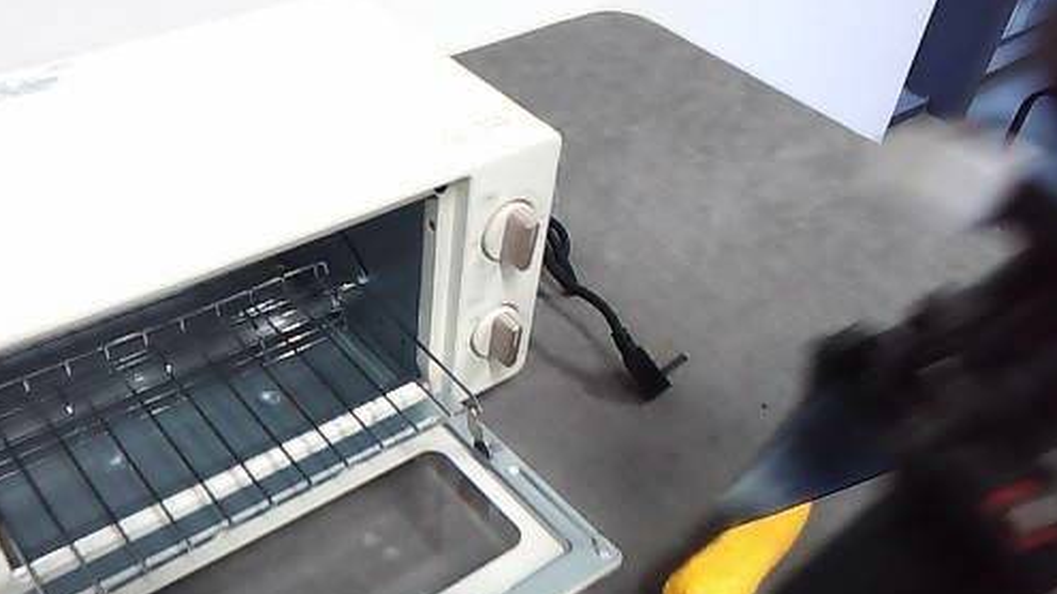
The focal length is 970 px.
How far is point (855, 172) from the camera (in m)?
0.888
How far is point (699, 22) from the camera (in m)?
1.210
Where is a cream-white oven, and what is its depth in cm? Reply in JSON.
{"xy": [216, 509], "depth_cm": 53.9}
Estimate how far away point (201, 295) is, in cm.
63.6
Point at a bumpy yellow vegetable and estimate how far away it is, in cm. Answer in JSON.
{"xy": [716, 584], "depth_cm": 52.8}
